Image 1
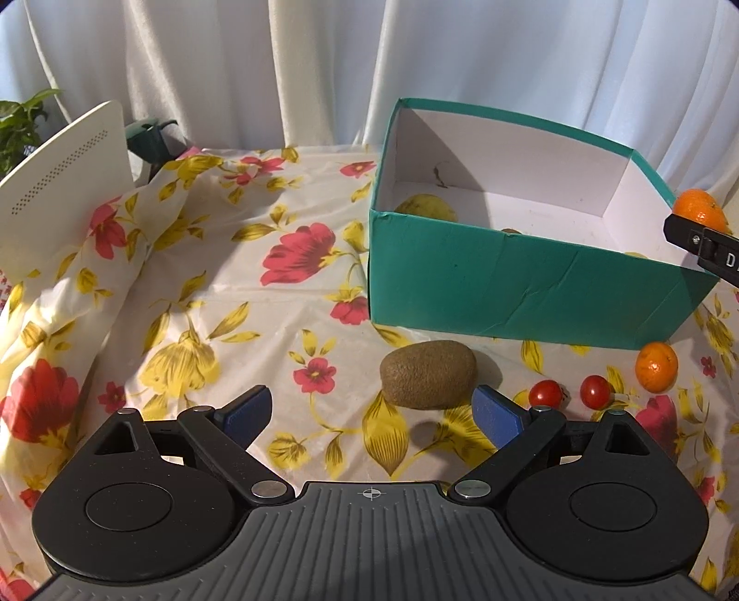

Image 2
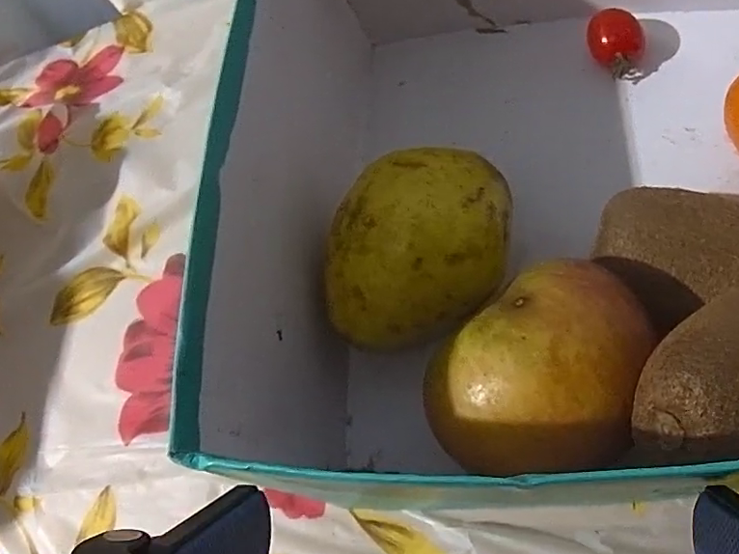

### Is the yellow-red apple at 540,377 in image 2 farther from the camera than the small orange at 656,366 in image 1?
No

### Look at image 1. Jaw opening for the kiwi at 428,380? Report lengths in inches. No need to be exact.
2 inches

